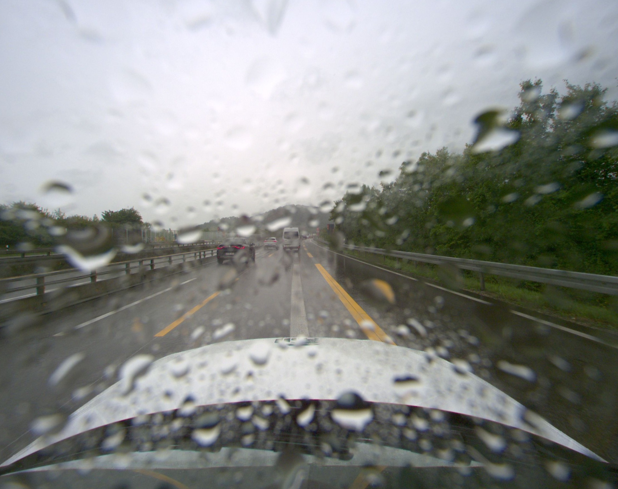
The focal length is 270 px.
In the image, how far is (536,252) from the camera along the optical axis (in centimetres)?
1008

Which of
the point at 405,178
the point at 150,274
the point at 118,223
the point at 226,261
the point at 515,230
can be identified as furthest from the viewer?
the point at 118,223

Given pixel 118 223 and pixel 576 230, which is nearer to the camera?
pixel 576 230

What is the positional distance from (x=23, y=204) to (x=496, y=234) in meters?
65.4

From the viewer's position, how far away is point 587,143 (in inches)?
346

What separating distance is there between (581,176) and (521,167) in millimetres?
1739

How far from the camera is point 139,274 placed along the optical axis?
9.16 m

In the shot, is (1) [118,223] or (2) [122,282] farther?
(1) [118,223]

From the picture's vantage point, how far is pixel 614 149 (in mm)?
8565

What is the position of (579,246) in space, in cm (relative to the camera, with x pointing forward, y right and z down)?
(890, 832, 3)

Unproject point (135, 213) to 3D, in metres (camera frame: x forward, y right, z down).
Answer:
(61.18, -41.20, -7.15)

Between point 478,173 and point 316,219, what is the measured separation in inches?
2225

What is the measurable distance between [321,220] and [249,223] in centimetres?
1841

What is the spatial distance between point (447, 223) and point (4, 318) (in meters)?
19.0

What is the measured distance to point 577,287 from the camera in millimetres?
5358

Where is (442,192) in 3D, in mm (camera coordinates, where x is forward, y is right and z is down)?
(16951, 8085, -3177)

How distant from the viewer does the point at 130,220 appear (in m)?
59.4

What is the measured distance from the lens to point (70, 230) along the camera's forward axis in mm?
42923

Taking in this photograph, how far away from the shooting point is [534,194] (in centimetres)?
1109

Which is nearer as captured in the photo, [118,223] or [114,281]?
[114,281]

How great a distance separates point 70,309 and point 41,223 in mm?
51189

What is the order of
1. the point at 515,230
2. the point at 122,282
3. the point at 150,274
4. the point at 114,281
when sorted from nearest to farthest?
1. the point at 114,281
2. the point at 122,282
3. the point at 150,274
4. the point at 515,230

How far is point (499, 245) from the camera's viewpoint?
12.1 metres
